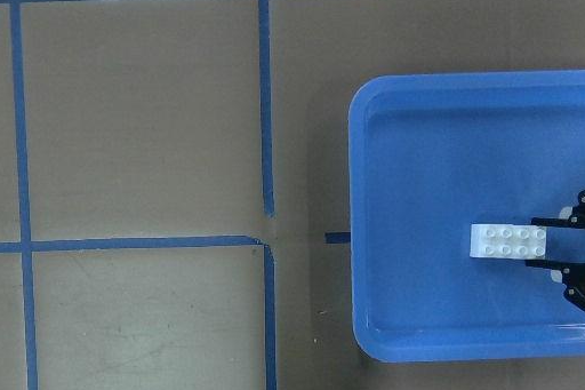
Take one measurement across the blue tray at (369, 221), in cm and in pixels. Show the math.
True size ~ 26.5 cm
Edges: (472, 73), (478, 359)
Apparent size = sqrt((478 - 472)**2 + (359 - 73)**2) = 286 px
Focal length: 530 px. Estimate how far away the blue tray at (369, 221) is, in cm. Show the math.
Depth = focal length * true size / apparent size = 530 * 26.5 / 286 = 49.1 cm
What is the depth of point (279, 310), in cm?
53.0
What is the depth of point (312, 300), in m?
0.529
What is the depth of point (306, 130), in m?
0.519
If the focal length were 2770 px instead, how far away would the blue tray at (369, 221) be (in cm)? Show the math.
Depth = focal length * true size / apparent size = 2770 * 26.5 / 286 = 256.7 cm
